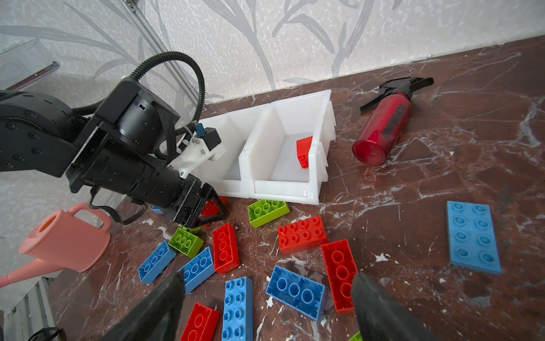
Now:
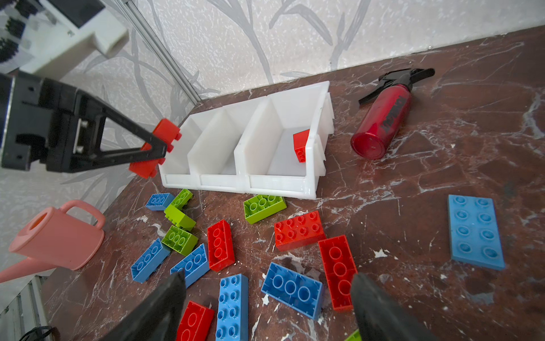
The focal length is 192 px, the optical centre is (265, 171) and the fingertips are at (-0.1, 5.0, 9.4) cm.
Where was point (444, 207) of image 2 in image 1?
[443, 213]
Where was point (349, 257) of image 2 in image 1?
[350, 260]
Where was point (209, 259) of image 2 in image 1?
[215, 262]
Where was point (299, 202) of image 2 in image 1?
[302, 207]
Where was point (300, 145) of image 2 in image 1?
[303, 152]
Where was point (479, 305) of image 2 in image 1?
[477, 308]
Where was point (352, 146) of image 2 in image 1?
[354, 153]
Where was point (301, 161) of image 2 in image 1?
[303, 167]
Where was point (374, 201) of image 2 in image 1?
[375, 207]
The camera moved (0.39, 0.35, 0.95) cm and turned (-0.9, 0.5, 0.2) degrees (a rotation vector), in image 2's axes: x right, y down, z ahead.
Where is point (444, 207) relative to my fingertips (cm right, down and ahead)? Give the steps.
Same point in image 1: (443, 213)
Lens distortion: small
With the camera's turn undone = (443, 213) rotated by (0.9, -0.5, -0.2) degrees = (439, 209)
Parallax in x = 439 − 444 = -5 px, too small to triangulate
Depth by eye ≈ 21.1 cm
Right of the camera ≈ 19.8 cm
Down from the camera ≈ 3.6 cm
From the fingertips = (right, down, depth) − fingertips = (19.8, 3.6, 21.1) − (-0.1, 5.0, 9.4) = (19.9, -1.4, 11.7) cm
Between the fingers? no
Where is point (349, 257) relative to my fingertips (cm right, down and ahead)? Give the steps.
Same point in image 1: (350, 260)
Lens distortion: small
With the camera's turn undone = (350, 260) rotated by (0.9, -0.5, -0.2) degrees = (348, 256)
Parallax in x = 348 − 349 = -1 px, too small to triangulate
Depth by eye ≈ 20.9 cm
Right of the camera ≈ 9.1 cm
Down from the camera ≈ 8.7 cm
From the fingertips = (right, down, depth) − fingertips = (9.1, 8.7, 20.9) − (-0.1, 5.0, 9.4) = (9.2, 3.7, 11.5) cm
Between the fingers? no
